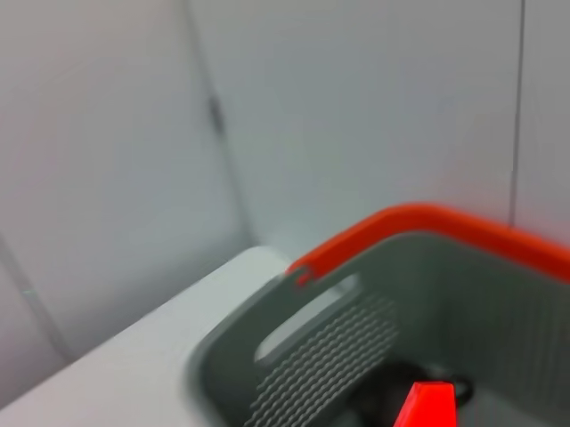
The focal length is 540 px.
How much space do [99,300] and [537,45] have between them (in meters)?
0.61

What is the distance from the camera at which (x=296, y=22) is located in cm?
51.7

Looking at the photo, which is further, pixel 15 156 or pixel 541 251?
pixel 15 156

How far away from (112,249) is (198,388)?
0.40 m

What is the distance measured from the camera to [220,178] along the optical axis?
0.75 meters

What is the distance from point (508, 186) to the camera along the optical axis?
0.41 m

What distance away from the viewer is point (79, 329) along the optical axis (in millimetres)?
736

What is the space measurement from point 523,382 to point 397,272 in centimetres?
14.2

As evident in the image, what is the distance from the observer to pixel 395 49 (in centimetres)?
43.4

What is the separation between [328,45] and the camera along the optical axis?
497 millimetres

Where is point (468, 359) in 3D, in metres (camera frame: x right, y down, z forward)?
(0.169, 0.138, 0.516)

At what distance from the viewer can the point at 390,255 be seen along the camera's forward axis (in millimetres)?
482

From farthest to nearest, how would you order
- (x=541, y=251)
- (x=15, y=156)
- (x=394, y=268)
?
(x=15, y=156) → (x=394, y=268) → (x=541, y=251)

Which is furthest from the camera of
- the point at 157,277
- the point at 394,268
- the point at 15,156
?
the point at 157,277

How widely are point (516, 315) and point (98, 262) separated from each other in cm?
50.9

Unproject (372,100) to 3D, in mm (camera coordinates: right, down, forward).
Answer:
(73, -102, 482)

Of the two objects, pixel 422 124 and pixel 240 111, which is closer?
pixel 422 124

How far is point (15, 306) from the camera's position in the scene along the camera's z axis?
674 mm

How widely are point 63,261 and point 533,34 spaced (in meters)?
0.58

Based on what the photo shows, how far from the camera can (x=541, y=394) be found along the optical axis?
467 millimetres

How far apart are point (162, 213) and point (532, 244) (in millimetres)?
477

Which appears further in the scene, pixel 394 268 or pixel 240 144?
pixel 240 144

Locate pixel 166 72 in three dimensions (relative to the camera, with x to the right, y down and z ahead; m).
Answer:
(-0.148, -0.170, 0.644)
